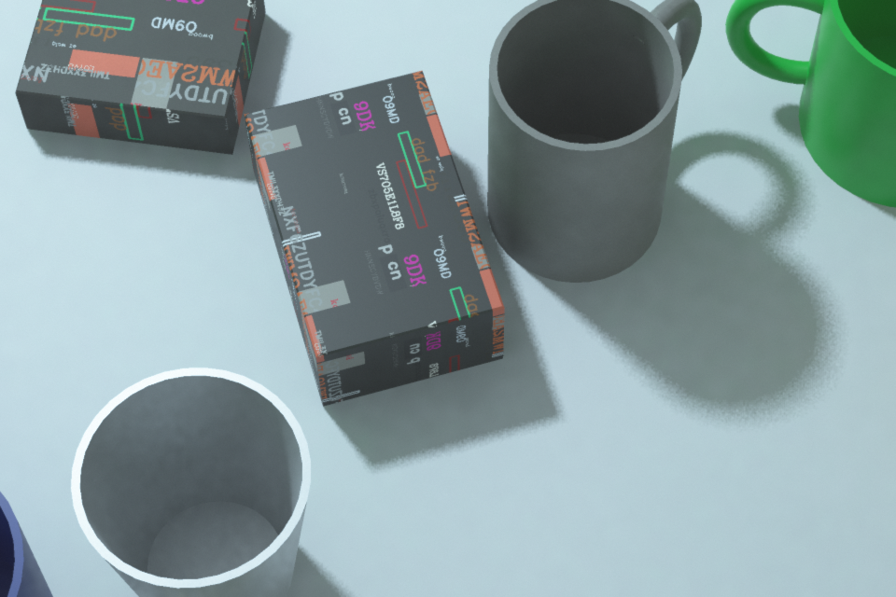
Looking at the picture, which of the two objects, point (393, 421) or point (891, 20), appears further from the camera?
point (891, 20)

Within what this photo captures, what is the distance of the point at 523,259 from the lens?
0.90 meters

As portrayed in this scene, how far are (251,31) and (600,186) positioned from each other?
0.19 metres

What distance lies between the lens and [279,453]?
2.632 feet

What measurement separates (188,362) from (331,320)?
0.247 ft

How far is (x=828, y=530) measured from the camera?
851mm

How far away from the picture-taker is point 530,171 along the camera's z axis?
33.05 inches

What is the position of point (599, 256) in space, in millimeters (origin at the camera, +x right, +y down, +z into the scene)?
(61, -17, 887)

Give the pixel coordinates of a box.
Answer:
(375, 238)

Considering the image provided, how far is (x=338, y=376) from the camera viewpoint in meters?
0.86

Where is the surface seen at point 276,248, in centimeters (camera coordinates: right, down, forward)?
(-7.0, -2.1, 91.0)

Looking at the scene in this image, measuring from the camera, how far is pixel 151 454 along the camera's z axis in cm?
81.5

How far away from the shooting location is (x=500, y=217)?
89.3 centimetres

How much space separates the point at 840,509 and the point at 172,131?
0.32 meters

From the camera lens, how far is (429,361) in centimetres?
87.0

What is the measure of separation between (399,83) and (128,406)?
19.2 cm

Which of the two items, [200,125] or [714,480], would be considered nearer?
[714,480]
